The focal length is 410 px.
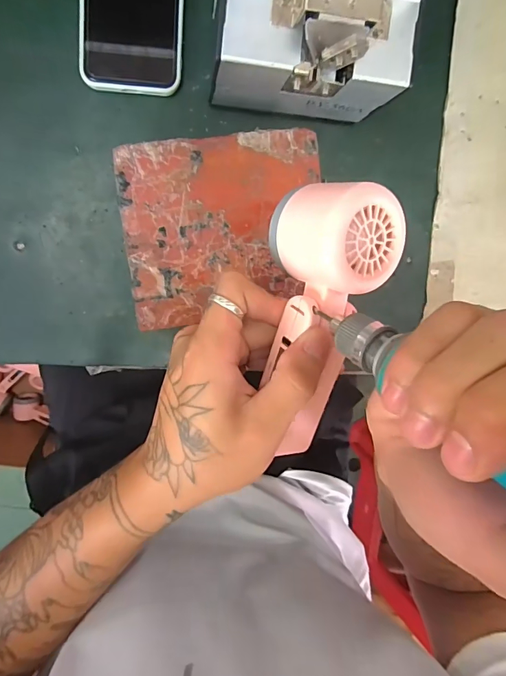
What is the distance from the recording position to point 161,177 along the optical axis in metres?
0.270

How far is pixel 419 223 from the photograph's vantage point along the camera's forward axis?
1.163 ft

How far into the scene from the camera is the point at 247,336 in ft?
0.805

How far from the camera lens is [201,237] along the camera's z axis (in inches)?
11.20

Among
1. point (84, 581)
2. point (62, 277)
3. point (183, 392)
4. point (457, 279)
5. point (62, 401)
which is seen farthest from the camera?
point (62, 401)

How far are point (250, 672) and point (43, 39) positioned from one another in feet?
1.442

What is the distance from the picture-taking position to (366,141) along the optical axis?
33.1 cm

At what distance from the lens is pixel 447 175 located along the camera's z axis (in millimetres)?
348

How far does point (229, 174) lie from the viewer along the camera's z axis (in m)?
0.279

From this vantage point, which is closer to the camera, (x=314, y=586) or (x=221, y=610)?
(x=221, y=610)

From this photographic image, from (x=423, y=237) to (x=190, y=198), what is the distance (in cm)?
20.9

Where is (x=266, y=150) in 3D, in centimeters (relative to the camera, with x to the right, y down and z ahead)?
(0.9, -13.5, 27.8)

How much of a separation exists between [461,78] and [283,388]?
1.027ft

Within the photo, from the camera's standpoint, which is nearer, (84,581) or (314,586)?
(84,581)

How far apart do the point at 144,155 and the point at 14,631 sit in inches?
12.93

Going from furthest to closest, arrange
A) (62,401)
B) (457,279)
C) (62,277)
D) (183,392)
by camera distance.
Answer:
1. (62,401)
2. (457,279)
3. (62,277)
4. (183,392)

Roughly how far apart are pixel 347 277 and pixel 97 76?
242mm

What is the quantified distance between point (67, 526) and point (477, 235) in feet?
1.297

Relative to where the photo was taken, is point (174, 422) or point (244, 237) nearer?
point (174, 422)

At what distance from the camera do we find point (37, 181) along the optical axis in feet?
0.973

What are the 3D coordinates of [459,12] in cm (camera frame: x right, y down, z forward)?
(17.1, -27.1, 32.0)

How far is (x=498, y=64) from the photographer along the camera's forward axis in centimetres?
33.7

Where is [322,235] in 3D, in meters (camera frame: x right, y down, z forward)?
(0.035, -0.053, 0.205)
